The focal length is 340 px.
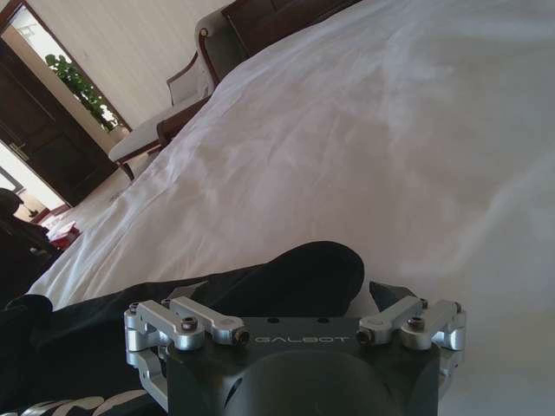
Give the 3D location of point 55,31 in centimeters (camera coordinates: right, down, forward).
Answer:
(-241.6, -199.7, 373.8)

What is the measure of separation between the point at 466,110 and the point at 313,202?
16.7cm

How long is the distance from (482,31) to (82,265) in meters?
0.64

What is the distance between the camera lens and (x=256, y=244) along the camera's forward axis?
0.33 m

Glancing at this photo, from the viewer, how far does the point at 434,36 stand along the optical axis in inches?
18.05

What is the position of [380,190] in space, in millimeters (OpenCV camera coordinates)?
(96, -19, 304)

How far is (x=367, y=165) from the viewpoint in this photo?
1.110 feet

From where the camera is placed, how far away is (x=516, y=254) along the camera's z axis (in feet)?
0.63

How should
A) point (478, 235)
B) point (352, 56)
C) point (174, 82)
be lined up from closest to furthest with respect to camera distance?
point (478, 235)
point (352, 56)
point (174, 82)

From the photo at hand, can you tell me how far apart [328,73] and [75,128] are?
16.229 feet

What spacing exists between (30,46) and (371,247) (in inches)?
208.17

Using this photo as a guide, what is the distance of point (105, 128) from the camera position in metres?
4.97

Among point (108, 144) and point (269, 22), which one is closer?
point (269, 22)

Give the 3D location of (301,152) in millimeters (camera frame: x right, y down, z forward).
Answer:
(35, -74, 430)

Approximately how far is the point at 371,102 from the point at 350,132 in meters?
0.06

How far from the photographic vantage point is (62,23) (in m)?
3.65

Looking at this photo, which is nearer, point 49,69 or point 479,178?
point 479,178

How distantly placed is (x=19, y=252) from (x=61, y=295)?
122.31 inches

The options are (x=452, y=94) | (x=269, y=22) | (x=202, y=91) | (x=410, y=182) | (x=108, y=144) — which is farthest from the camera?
(x=108, y=144)

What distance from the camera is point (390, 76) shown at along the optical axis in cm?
45.1

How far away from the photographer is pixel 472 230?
22.3cm

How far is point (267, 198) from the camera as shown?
38.7 cm

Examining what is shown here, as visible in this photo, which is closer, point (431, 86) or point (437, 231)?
point (437, 231)
